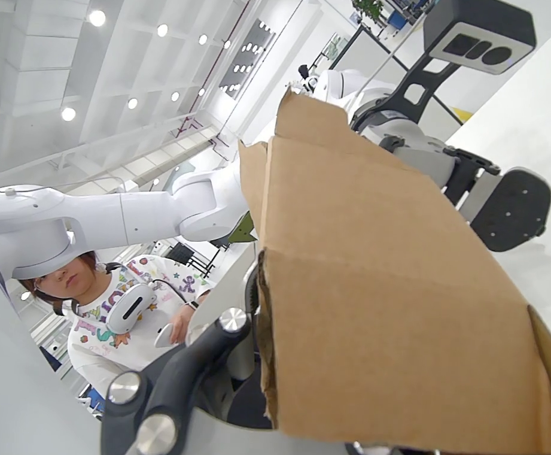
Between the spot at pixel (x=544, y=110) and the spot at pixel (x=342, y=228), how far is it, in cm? 40.8 centimetres
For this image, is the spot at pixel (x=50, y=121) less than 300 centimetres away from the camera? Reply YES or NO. NO
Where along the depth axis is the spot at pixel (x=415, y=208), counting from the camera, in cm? 8.5 centimetres
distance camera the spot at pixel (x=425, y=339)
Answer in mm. 60 millimetres
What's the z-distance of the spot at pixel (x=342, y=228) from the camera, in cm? 7.4 centimetres
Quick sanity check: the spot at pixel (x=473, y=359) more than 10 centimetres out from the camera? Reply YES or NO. NO
